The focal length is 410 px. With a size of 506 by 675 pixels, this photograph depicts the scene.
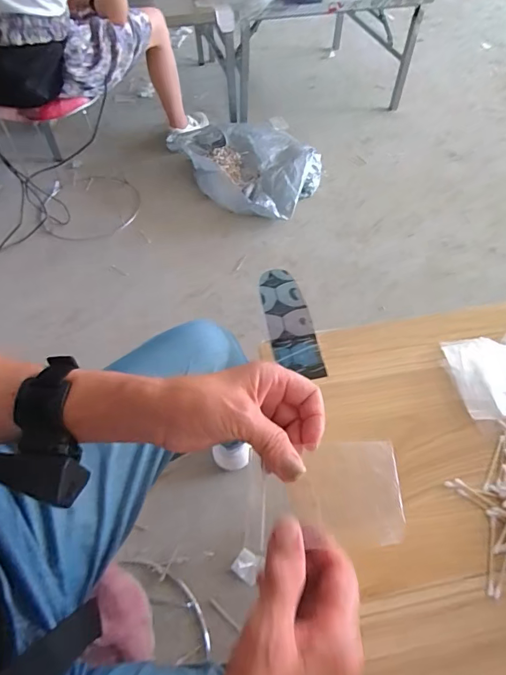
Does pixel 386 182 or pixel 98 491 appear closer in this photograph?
pixel 98 491

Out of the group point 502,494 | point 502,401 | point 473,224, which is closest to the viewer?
point 502,494

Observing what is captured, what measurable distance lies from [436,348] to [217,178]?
3.640 ft

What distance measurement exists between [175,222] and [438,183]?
39.67 inches

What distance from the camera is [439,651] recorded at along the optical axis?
1.236 ft

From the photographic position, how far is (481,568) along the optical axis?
40.8cm

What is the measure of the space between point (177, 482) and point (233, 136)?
1224 millimetres

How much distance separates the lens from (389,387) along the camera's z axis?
51.2 cm

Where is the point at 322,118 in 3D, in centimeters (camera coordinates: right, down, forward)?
(31.7, -101.0, 177.5)

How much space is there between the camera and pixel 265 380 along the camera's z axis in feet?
1.049

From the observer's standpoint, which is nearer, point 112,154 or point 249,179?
point 249,179

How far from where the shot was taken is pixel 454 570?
0.407 meters

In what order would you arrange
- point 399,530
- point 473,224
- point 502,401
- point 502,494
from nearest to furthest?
point 399,530, point 502,494, point 502,401, point 473,224

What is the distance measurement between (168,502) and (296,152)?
3.955 feet

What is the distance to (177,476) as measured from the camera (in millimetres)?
973

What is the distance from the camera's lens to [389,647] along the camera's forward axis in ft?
1.237

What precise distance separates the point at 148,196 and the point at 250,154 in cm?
40.8

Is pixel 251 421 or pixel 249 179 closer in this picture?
pixel 251 421

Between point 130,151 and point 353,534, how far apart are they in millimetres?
1718

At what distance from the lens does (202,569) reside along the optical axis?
863mm

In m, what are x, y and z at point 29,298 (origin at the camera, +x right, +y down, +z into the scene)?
(-0.704, -0.132, 1.296)

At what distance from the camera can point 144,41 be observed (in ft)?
3.732

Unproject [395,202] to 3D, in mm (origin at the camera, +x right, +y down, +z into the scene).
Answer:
(529, -505, 1461)
